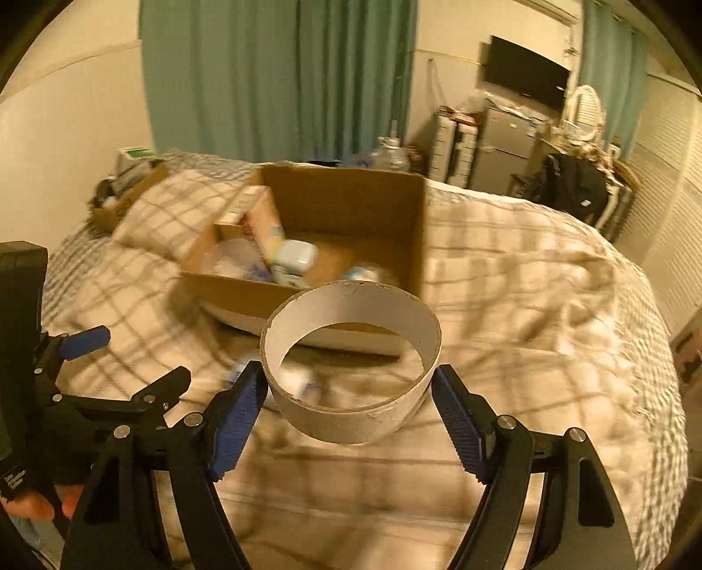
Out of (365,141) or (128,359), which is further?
(365,141)

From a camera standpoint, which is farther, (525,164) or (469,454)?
(525,164)

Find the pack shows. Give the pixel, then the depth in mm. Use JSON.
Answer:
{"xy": [303, 386], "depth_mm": 238}

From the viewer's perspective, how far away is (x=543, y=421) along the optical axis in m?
0.14

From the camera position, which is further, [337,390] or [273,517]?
[337,390]

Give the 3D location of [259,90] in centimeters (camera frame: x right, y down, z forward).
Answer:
(-57.4, -127.8, 127.0)

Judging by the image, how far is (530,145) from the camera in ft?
4.59

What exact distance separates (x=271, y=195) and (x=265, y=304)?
195 millimetres

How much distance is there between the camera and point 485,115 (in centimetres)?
137.8

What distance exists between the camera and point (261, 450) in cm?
19.4

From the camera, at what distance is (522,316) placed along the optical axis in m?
0.22

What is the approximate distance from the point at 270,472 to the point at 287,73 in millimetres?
2311

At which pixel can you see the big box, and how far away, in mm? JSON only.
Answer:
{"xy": [245, 294], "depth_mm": 207}

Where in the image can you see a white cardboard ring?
(351, 364)

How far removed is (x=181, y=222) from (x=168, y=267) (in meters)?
0.08

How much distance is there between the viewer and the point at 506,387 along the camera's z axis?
0.18m

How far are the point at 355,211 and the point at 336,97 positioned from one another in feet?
6.97

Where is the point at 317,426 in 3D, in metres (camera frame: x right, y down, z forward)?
(-0.013, 0.052, 0.097)

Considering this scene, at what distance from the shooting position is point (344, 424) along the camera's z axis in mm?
93

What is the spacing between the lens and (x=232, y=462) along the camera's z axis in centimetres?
6.8
